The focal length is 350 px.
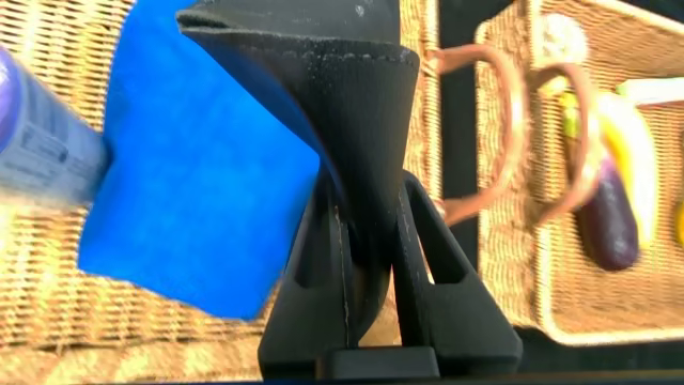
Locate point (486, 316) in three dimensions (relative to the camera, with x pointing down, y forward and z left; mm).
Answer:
(28, 78, -34)

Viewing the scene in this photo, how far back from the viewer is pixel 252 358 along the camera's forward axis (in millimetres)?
208

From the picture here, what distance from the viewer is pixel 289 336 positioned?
7.4 centimetres

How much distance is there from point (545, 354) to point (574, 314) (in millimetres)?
48

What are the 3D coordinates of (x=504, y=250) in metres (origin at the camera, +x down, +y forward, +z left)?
(0.051, 0.292, -0.144)

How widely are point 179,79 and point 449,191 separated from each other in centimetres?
23.6

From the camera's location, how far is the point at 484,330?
0.075m

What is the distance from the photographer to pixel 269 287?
8.94 inches

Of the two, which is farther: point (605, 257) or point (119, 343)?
point (605, 257)

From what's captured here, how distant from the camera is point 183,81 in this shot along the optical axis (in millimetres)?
208

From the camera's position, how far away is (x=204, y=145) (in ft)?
0.684

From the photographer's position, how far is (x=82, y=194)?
0.620ft

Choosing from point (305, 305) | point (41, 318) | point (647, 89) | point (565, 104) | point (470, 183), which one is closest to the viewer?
point (305, 305)

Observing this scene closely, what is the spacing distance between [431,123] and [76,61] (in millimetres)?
241

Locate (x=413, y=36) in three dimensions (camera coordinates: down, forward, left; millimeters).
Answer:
(-116, 257, -58)

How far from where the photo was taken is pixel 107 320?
215 millimetres

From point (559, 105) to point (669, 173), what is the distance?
19.8cm

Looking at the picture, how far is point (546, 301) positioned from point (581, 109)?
137 mm

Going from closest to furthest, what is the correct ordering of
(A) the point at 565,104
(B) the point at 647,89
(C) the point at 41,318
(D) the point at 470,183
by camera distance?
1. (C) the point at 41,318
2. (D) the point at 470,183
3. (A) the point at 565,104
4. (B) the point at 647,89

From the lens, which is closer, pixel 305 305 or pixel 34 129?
pixel 305 305

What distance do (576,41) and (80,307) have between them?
0.438 m

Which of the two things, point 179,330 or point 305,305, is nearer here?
point 305,305

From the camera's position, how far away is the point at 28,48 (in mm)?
216
